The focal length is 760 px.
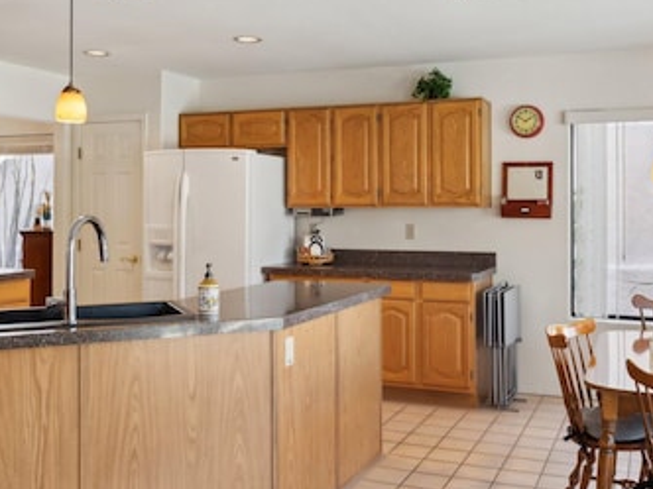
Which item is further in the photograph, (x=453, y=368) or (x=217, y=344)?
(x=453, y=368)

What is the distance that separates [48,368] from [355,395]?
155 centimetres

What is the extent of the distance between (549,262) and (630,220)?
0.62 meters

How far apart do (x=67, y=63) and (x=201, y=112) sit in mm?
1058

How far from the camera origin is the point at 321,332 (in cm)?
330

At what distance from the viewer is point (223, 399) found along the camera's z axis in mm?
2851

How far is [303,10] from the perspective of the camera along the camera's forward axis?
4.07m

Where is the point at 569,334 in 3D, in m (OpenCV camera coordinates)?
(0.98, 0.36, 3.06)

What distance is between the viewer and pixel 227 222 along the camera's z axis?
532cm

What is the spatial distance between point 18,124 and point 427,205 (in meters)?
3.71

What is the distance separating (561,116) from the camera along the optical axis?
5.21 meters

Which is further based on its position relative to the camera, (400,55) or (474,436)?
(400,55)

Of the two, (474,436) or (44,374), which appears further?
(474,436)

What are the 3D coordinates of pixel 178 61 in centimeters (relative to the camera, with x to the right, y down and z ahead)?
(-107, -132, 545)

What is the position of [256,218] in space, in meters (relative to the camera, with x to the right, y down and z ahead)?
(-0.49, -0.18, 5.38)

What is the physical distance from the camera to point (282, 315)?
9.60 ft

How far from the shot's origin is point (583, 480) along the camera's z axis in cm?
314

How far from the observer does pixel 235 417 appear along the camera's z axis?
113 inches

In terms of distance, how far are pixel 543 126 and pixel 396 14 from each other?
166 centimetres

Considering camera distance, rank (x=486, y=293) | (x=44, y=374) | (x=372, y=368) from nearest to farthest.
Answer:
(x=44, y=374) → (x=372, y=368) → (x=486, y=293)

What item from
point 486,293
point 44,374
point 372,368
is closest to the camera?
point 44,374

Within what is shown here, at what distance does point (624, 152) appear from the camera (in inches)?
206

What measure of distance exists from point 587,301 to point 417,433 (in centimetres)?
170
